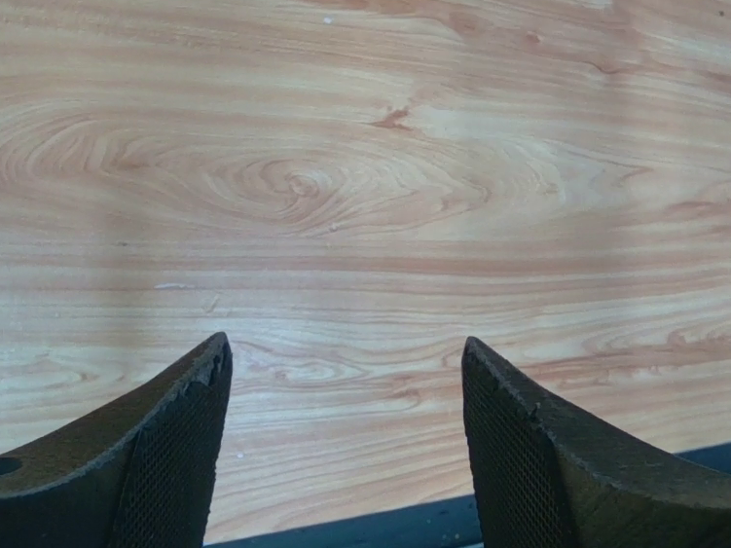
The 3D distance between the spot at (693, 199) and the spot at (121, 142) comes to fourteen inches.
The 3D distance between the spot at (618, 301) and the spot at (398, 277) comes to six inches.
The 3D distance between the spot at (145, 267) and the spot at (576, 452) comes to nine inches.
The distance from the camera to the spot at (576, 452) is three inches.
Seen from the camera, of the spot at (96, 539) and the spot at (145, 267) the further one is the spot at (145, 267).
Depth comparison of the spot at (398, 277) and the spot at (693, 199): the farther is the spot at (693, 199).
Of the spot at (618, 301) and the spot at (121, 142), the one farther from the camera is the spot at (618, 301).
